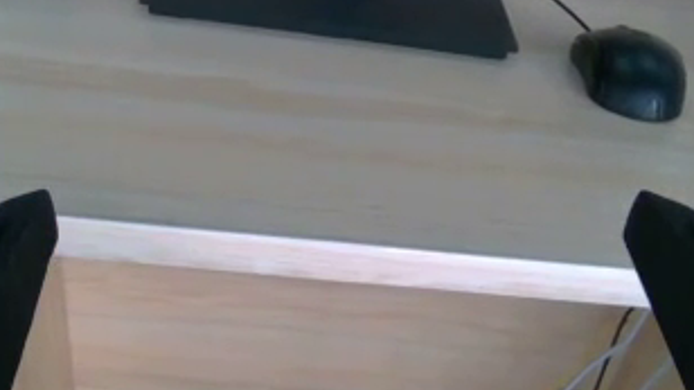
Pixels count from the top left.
What's the minimum gripper opening that fits around the black mouse?

62 mm

At what distance from the camera does the black mouse appear?

381 mm

